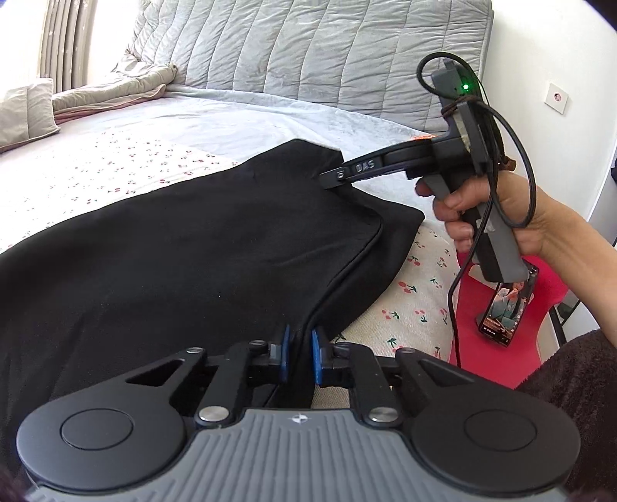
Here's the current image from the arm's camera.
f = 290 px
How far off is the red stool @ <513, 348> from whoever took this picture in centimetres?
40.8
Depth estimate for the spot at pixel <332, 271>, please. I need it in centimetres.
20.9
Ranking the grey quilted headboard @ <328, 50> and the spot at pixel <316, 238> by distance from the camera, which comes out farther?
grey quilted headboard @ <328, 50>
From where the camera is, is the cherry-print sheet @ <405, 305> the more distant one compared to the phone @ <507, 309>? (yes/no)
no
